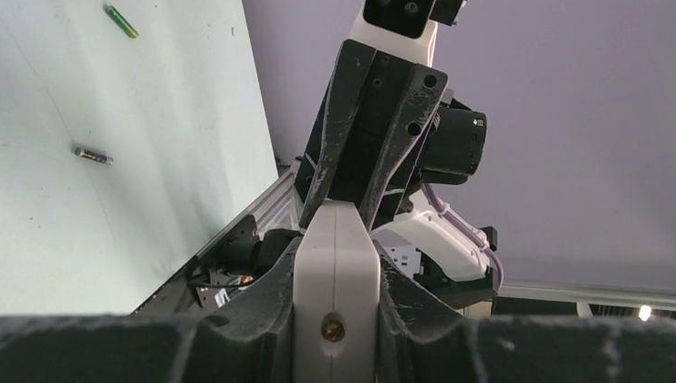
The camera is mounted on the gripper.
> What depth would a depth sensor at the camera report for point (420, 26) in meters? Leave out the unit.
0.249
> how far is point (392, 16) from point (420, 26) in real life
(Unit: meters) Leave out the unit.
0.019
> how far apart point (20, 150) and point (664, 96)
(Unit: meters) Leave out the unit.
0.926
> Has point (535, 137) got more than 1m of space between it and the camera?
No.
